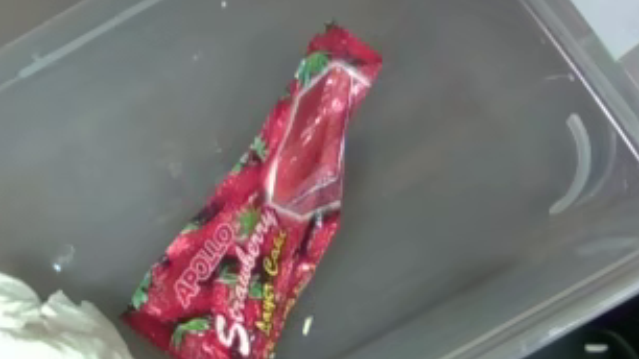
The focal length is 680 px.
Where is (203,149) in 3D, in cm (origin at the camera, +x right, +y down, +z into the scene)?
(-4.6, -1.2, 26.6)

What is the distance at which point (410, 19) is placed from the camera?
0.926ft

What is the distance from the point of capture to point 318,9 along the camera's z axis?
11.07 inches

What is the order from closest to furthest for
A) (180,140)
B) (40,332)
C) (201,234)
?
(40,332) < (201,234) < (180,140)

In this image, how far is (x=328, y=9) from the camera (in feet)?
0.923

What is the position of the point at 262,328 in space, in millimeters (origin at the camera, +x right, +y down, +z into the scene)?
(-21, 53, 242)

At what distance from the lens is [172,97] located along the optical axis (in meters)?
0.269

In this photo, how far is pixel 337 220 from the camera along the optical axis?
25.4 cm

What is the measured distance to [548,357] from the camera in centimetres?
25.7

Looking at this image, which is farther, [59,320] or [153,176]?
[153,176]

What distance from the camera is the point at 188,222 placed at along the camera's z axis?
24.6 cm

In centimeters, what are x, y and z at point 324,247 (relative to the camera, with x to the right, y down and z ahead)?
(0.1, 2.5, 25.2)

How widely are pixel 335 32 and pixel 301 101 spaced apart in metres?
0.028

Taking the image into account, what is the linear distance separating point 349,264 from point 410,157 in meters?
0.047

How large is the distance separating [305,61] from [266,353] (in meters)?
0.106

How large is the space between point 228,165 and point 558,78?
0.129 m

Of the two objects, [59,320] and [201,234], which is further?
[201,234]

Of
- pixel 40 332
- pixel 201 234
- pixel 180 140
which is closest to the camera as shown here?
pixel 40 332

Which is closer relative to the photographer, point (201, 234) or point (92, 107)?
point (201, 234)

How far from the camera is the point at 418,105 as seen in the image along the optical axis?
0.275 metres

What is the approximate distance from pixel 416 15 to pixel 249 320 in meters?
0.138

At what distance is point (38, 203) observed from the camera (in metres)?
0.256

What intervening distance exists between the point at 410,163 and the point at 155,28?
0.116 metres
